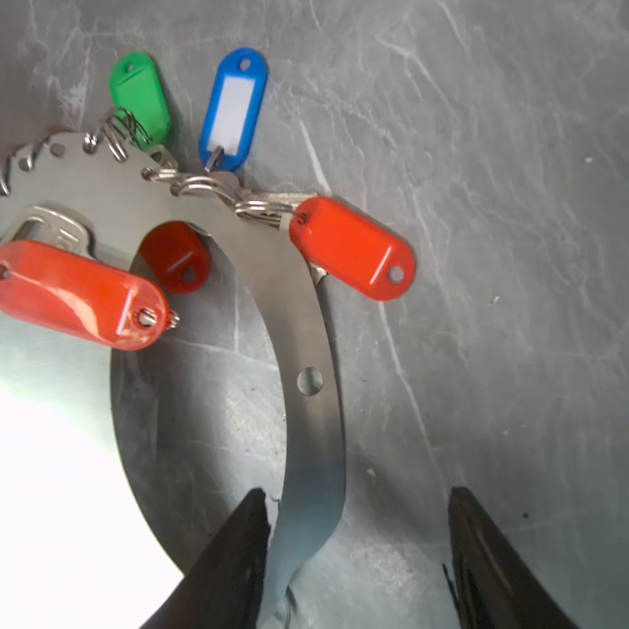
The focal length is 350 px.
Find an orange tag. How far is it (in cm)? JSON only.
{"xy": [61, 291], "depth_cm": 10.3}
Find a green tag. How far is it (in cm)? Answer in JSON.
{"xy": [134, 82], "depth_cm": 15.3}
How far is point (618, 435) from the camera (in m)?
0.109
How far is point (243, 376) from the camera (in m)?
0.135
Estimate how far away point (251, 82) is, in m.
0.142
